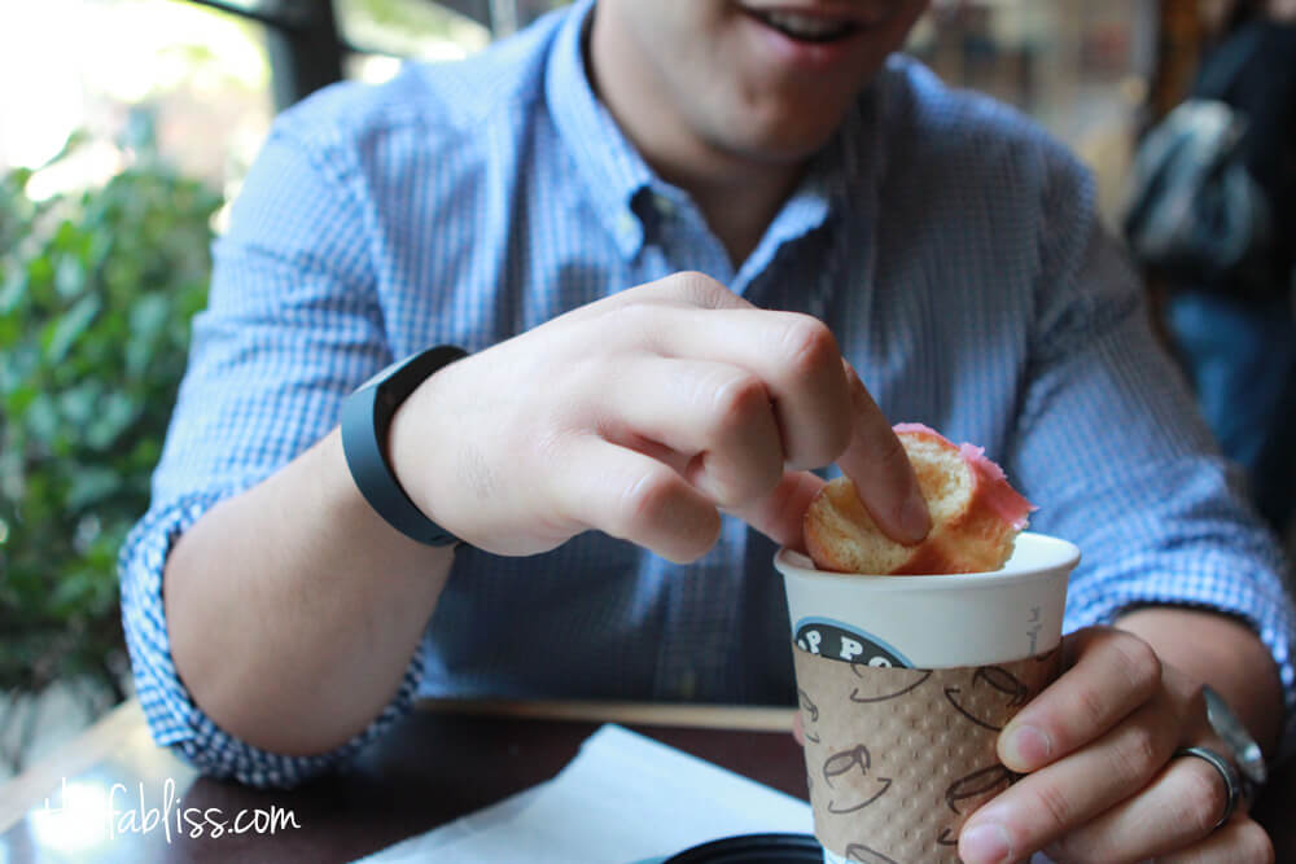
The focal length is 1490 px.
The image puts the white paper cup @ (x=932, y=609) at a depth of 18 inches.
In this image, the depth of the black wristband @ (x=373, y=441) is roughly 21 inches.
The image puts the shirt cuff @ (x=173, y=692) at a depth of 24 inches.
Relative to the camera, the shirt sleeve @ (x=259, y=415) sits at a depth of 26 inches.
